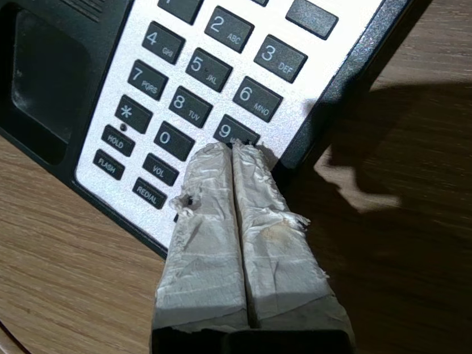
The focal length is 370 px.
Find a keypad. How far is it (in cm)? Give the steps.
Pixel: (189, 106)
Endpoints: (174, 97), (207, 118)
Span in the image = sqrt((207 - 174)**2 + (118 - 97)**2) = 39 px
Physical span ~ 1.4 cm
Distance from the camera = focal length * physical span / span in the image = 370 * 1.4 / 39 = 13.3 cm
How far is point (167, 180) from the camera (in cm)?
13.9
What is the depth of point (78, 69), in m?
0.153
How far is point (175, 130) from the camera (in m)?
0.134
